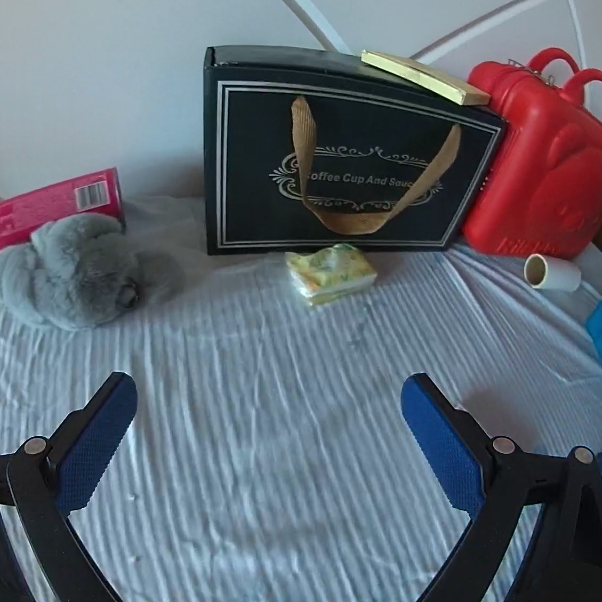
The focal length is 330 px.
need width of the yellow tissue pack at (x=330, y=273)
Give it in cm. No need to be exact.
5 centimeters
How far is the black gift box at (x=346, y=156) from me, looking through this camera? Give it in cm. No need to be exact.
25 centimeters
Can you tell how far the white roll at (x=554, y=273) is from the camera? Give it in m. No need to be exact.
0.32 meters
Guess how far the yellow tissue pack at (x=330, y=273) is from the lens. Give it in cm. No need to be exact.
29 centimeters
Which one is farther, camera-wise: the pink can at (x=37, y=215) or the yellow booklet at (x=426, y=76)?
the pink can
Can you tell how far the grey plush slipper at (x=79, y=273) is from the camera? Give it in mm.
220 millimeters
